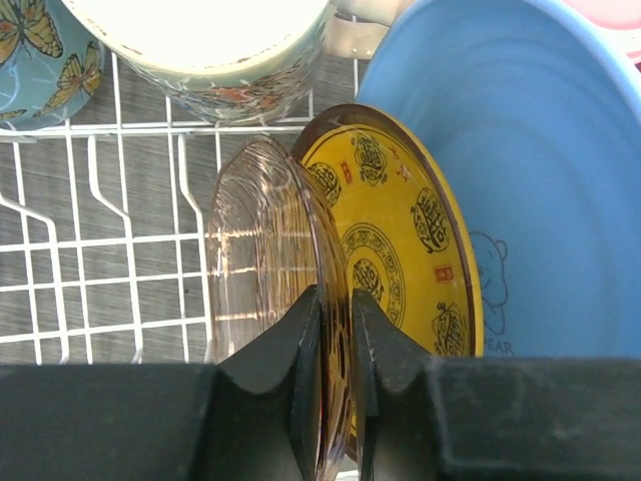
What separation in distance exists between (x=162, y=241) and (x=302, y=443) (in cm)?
19.2

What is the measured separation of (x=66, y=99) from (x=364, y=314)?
0.191 m

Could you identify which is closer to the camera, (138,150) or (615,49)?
(615,49)

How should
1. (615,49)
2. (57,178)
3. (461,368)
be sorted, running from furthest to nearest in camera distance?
(57,178) → (615,49) → (461,368)

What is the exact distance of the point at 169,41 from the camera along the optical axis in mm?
105

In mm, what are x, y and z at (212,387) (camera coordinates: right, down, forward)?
(-9, 12, 37)

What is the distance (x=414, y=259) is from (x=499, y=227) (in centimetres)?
3.2

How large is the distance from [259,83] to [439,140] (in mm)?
75

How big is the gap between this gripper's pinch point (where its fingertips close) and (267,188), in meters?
0.055

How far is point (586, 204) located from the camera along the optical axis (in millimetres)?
111

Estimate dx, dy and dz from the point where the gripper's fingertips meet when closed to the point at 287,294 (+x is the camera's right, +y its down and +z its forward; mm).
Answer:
(-18, 3, 24)

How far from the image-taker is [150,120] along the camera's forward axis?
9.51 inches

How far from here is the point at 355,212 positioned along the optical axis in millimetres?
189

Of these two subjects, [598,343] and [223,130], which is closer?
[598,343]

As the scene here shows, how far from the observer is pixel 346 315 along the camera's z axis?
0.137m

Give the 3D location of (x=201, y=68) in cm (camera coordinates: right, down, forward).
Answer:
(-2.9, -4.2, 10.8)

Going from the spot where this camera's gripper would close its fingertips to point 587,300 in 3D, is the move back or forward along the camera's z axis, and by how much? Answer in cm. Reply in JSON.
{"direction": "back", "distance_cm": 3.7}

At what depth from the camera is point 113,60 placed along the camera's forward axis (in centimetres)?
23.6

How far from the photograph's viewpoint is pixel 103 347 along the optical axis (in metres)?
0.250

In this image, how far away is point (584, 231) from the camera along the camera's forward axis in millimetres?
112

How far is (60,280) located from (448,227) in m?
0.205

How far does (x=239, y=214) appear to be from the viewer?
0.662ft

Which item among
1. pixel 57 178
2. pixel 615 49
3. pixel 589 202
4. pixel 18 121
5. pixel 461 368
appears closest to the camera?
pixel 461 368

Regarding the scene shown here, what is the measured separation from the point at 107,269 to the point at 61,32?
121 mm

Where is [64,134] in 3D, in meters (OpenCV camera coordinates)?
(-0.132, -0.055, 0.230)

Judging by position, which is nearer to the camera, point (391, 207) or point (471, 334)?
point (471, 334)

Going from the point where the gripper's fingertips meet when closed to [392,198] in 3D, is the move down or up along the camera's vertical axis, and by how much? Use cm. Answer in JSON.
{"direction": "up", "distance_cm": 3.5}
